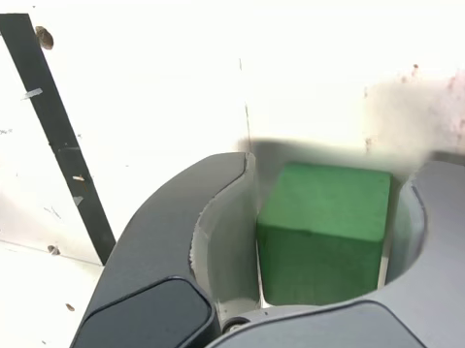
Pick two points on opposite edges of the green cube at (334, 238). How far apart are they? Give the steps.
True span ≈ 3.8 cm
Opposite edges: (256, 230), (381, 244)
Apparent span = √((381 - 256)² + (244 - 230)²) = 126 px
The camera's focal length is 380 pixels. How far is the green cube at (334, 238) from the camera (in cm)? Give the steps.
Depth = focal length · true span / apparent span = 380 · 3.8 / 126 = 11.5 cm
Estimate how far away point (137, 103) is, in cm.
16.2
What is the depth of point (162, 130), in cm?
16.5
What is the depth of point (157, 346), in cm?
6.3
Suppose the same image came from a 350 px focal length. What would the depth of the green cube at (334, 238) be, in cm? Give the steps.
Depth = focal length · true span / apparent span = 350 · 3.8 / 126 = 10.6 cm
